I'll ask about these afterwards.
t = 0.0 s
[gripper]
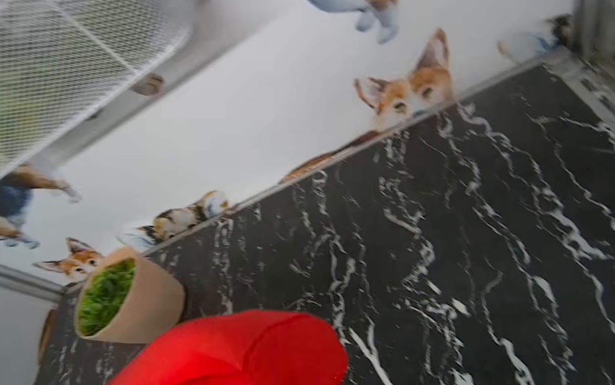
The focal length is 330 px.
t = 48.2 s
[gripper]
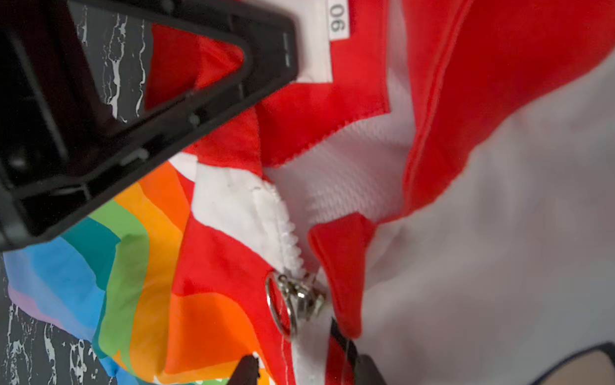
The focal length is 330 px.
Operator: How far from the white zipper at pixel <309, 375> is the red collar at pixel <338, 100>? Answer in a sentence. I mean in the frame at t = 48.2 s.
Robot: As the crow flies, the red collar at pixel <338, 100> to the white zipper at pixel <309, 375> is 7.6 centimetres.
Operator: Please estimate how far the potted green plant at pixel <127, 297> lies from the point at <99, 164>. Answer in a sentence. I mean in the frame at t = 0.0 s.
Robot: The 3D distance between the potted green plant at pixel <127, 297> and the point at <99, 164> comes to 23.2 centimetres.
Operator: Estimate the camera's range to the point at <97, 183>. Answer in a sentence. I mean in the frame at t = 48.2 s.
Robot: The point at <97, 183> has a depth from the camera of 8.2 centimetres.
